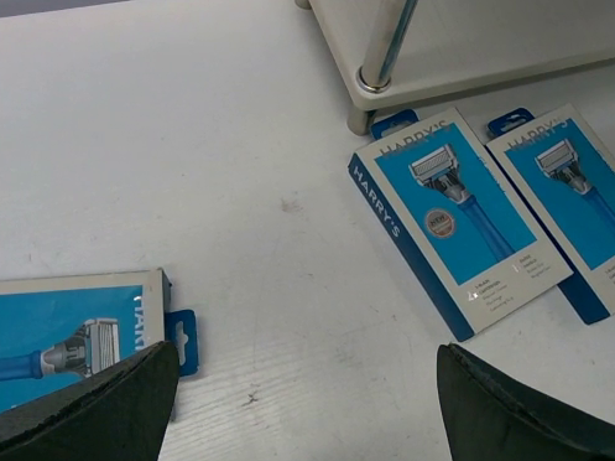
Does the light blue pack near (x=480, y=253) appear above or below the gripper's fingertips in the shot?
Above
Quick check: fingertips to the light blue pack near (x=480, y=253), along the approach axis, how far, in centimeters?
Approximately 20.9 cm
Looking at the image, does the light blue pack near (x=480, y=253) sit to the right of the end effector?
Yes
